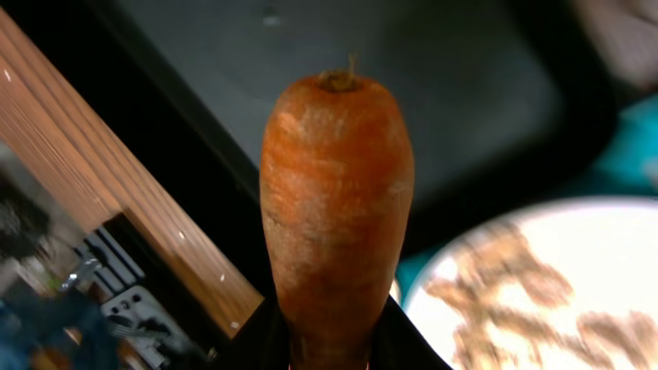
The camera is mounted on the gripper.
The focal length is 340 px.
* **the surface at x=463, y=294 depth from viewpoint (inches):** 7.4
* **estimated depth of the surface at x=412, y=274 (inches):** 7.7
* **which farther the surface at x=103, y=289 or the surface at x=599, y=328:** surface at x=103, y=289
* **farther from viewpoint the surface at x=299, y=242 vs the surface at x=616, y=44:** surface at x=616, y=44
* **the surface at x=463, y=294 / the surface at x=299, y=242 distance (inches):** 6.2
